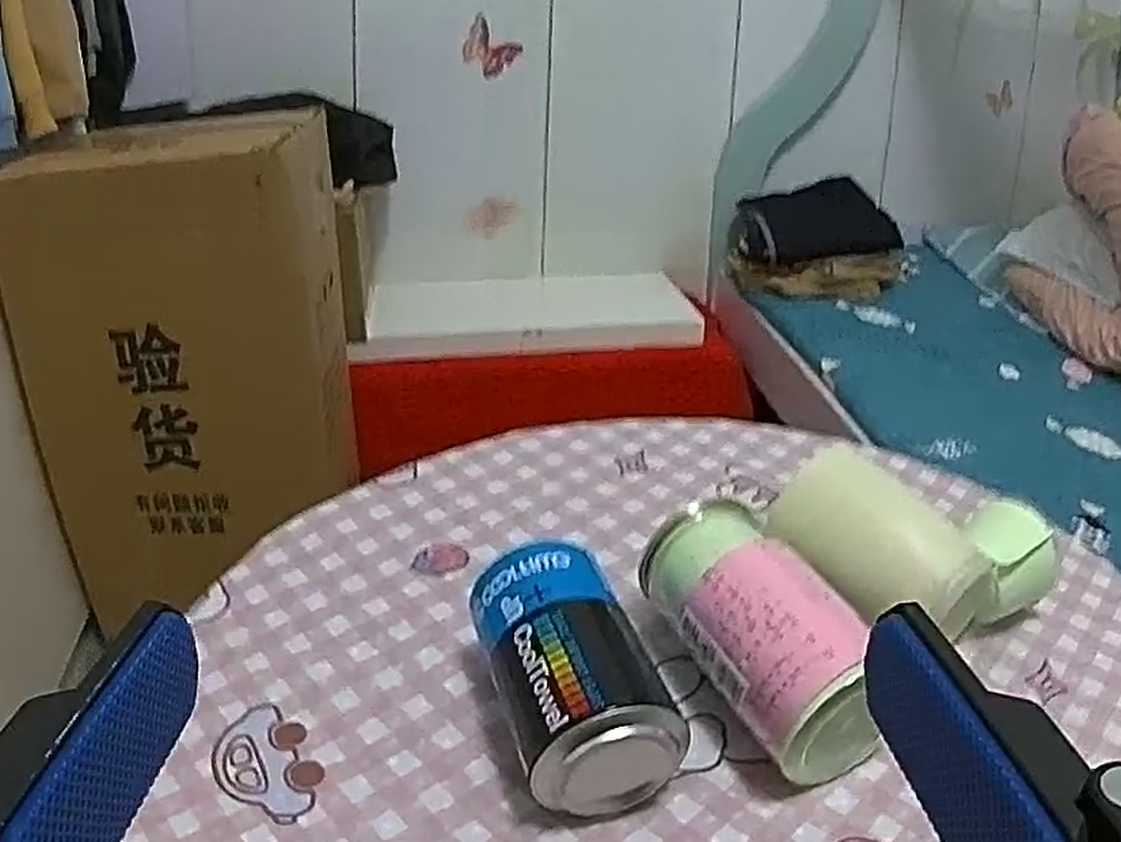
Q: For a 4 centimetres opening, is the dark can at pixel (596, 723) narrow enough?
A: No.
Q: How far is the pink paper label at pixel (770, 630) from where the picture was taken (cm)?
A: Maybe 32 centimetres.
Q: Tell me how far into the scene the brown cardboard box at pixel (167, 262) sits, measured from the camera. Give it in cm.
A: Its depth is about 99 centimetres.
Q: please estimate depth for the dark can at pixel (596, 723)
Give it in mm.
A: Estimated at 282 millimetres.
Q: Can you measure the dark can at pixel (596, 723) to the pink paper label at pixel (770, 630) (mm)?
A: Around 87 millimetres, point to point.
